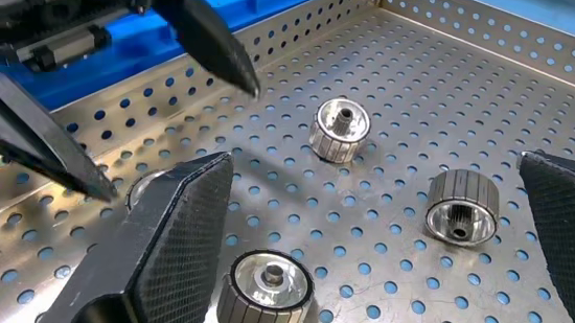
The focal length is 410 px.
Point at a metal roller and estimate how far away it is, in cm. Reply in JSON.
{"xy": [268, 289], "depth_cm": 16.1}
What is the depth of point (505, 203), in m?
0.241
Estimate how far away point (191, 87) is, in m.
0.274
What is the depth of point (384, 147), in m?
0.268
